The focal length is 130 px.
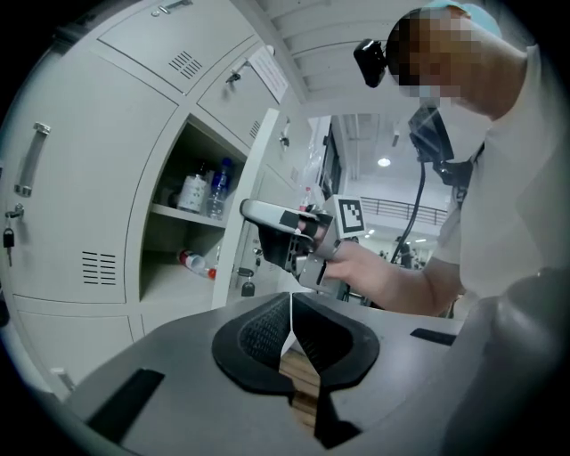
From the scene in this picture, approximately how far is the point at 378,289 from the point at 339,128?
4.84 metres

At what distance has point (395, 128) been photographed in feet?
9.31

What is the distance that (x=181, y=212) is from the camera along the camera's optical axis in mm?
290

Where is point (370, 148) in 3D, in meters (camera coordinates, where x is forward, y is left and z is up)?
(3.997, -2.990, 2.881)

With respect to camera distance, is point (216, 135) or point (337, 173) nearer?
point (216, 135)

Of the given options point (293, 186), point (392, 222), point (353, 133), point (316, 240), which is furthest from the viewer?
point (392, 222)

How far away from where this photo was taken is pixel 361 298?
5.678 ft

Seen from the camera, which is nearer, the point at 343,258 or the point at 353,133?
the point at 343,258

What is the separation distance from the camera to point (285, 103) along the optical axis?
468mm

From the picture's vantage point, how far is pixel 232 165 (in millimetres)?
472

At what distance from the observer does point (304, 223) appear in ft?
0.61

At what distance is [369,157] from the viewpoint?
4.43 metres

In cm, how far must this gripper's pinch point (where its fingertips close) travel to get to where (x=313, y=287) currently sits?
9.4

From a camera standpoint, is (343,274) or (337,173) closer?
(343,274)

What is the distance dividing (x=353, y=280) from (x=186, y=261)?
1.797 ft

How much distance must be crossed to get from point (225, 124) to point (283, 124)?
30.5 cm

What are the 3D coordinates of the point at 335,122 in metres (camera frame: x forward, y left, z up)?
(3.349, -1.433, 3.205)

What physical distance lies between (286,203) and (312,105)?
56.38 inches

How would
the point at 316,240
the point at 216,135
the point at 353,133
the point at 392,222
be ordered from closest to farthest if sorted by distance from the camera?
the point at 316,240, the point at 216,135, the point at 353,133, the point at 392,222

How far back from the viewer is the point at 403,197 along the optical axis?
4590 millimetres

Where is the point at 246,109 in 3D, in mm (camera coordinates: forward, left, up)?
(324, 128, 365)

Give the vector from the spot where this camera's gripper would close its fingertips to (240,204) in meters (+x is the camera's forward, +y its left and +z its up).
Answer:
(0.063, 0.071, 0.085)

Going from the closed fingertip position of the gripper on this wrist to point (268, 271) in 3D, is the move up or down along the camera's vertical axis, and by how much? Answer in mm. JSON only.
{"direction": "down", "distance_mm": 142}

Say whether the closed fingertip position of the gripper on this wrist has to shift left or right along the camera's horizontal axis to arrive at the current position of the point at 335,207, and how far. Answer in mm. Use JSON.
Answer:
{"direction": "right", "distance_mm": 59}

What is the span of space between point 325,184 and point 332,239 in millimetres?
3788

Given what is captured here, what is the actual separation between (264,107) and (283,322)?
58.4 centimetres

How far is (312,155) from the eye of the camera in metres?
0.94
